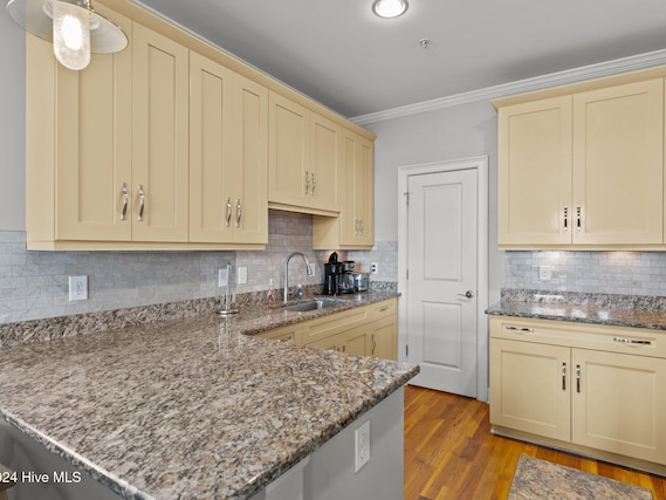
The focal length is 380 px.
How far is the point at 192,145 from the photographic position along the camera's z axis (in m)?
2.14

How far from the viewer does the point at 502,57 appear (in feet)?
8.88

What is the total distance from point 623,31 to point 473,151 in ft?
4.17

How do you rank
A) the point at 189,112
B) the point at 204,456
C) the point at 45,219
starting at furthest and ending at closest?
the point at 189,112
the point at 45,219
the point at 204,456

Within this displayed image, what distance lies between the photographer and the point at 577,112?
2.58 m

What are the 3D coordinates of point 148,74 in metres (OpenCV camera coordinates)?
(-0.92, -0.88, 1.94)

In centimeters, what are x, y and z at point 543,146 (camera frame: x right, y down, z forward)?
(153, -75, 269)

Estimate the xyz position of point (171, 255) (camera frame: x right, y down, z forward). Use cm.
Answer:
(-100, 4, 241)

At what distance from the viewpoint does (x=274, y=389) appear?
3.65ft

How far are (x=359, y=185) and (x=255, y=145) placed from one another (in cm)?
139

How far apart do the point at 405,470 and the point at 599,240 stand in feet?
6.47

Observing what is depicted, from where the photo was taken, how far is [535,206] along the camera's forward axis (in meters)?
2.72

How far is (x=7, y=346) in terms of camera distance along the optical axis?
170cm

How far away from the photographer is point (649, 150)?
237 cm

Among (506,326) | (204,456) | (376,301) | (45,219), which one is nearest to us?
(204,456)

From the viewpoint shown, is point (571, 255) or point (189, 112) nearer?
point (189, 112)

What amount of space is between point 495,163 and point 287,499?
10.2 feet

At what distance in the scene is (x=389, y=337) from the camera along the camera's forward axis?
3556 millimetres

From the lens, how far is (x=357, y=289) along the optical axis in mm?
3721

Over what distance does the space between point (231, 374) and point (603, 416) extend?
7.68 feet

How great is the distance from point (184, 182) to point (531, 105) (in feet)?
8.04

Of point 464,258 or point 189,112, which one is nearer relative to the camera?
point 189,112

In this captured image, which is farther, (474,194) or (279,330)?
(474,194)
